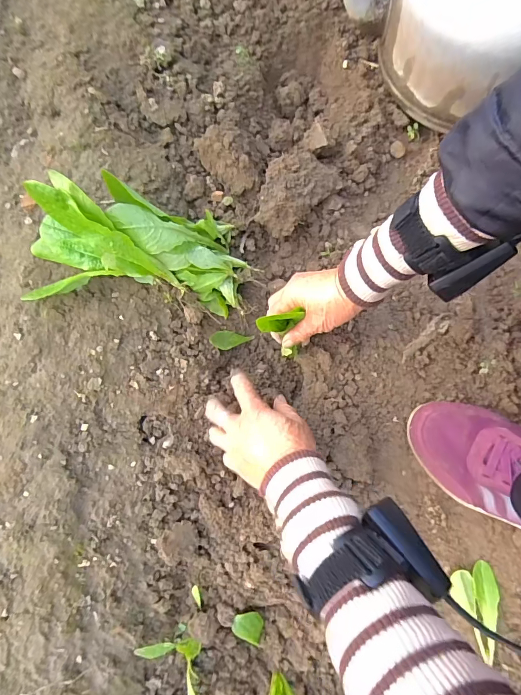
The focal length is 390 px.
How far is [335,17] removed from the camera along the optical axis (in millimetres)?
513

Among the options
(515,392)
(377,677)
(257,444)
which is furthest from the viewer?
(515,392)

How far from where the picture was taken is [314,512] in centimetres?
26.8

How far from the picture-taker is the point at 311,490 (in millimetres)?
285

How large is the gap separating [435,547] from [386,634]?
0.827 feet

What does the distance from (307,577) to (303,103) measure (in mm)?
568

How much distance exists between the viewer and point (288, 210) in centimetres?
43.2

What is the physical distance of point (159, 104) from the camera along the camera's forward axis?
1.485ft

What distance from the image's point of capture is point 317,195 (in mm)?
441

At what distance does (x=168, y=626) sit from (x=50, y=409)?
257 mm

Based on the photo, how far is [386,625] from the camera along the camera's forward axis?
0.208 m

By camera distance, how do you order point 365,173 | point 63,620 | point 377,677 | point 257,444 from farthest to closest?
point 365,173 > point 63,620 > point 257,444 > point 377,677

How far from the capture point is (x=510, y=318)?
0.457 meters

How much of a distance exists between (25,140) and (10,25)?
190 mm

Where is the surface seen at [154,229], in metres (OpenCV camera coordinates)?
(-0.105, -0.116, 0.383)

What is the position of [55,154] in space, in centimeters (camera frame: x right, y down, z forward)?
(-23.1, -21.8, 43.8)

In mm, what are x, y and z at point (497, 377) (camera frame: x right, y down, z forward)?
(266, 34, 435)

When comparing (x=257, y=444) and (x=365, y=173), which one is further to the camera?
(x=365, y=173)

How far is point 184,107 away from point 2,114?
0.759 feet

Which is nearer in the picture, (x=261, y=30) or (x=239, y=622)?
(x=239, y=622)

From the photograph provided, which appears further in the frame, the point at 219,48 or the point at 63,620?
the point at 219,48

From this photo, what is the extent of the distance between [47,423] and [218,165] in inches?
13.45

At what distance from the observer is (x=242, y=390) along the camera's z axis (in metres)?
0.376
